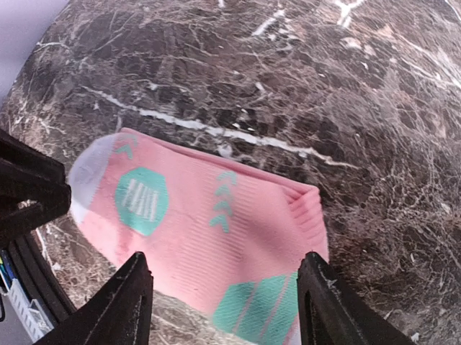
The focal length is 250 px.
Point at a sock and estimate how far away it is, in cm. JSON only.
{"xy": [225, 229], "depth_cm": 12.9}
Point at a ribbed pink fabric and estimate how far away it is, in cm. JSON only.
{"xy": [196, 259], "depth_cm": 13.1}
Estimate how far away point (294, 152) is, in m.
0.154
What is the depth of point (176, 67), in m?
0.198
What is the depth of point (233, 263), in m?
0.123
